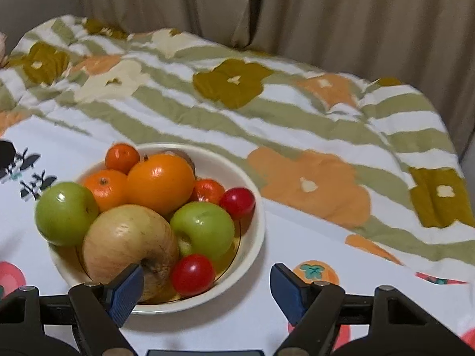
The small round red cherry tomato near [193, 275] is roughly 3.2 cm across.
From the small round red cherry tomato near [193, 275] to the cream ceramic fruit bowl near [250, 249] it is 5.5 cm.
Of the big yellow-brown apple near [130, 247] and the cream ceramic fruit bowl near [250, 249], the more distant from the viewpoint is the cream ceramic fruit bowl.
